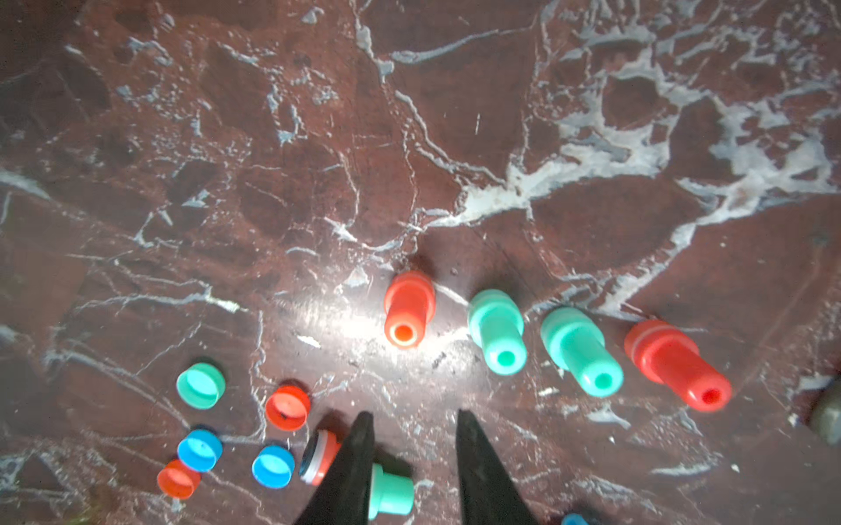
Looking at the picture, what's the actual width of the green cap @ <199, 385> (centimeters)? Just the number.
3.0
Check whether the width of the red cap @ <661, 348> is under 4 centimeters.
yes
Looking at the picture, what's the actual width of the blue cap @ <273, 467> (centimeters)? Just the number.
2.7
